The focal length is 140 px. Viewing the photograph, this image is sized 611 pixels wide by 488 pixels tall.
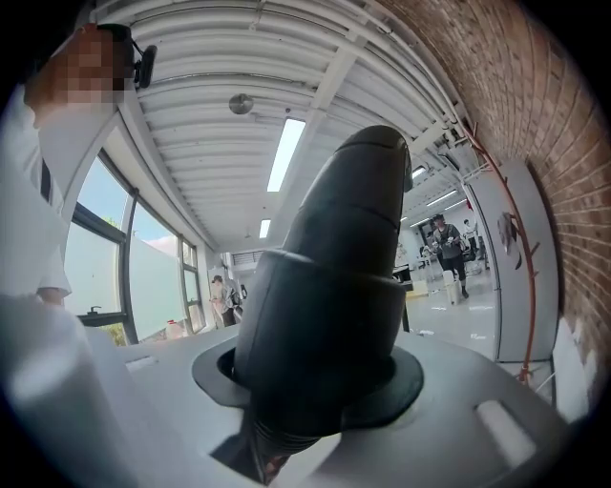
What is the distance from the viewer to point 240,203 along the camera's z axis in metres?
2.756

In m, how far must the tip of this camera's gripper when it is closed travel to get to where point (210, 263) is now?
4.764

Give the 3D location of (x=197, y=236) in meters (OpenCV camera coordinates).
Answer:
(-2.567, -0.295, 3.021)

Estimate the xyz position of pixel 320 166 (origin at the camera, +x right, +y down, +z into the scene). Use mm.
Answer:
(279, -1417, 2269)

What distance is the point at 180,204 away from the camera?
1.914m

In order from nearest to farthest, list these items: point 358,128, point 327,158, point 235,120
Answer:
point 235,120 → point 358,128 → point 327,158

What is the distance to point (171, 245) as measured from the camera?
2.247m

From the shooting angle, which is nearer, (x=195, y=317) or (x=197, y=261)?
(x=195, y=317)

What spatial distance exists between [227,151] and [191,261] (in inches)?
120.64

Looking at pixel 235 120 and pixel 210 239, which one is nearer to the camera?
pixel 235 120

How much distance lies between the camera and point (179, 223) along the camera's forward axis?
2.228 metres

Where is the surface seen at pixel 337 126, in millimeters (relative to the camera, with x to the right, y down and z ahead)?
(438, -1611, 1536)

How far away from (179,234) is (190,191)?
3.997 ft

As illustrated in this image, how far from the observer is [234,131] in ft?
4.239

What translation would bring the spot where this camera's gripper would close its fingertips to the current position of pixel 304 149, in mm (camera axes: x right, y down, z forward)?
(8, -1299, 1487)

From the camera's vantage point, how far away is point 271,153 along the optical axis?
178.9 centimetres

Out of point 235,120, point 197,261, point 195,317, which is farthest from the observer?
point 197,261

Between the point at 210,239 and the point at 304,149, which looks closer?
the point at 304,149

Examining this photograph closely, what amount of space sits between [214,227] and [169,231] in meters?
1.243

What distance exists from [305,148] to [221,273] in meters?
3.503

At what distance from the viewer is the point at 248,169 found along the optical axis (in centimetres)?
195.5

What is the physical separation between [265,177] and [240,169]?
0.464m

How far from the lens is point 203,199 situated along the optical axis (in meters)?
2.283

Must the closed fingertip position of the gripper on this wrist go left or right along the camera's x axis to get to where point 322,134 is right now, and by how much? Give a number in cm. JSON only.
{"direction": "right", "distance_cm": 25.3}

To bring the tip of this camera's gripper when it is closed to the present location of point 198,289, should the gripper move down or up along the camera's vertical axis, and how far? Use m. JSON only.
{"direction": "down", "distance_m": 0.997}

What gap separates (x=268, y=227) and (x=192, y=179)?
192.6cm

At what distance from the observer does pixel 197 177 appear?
1.760 m
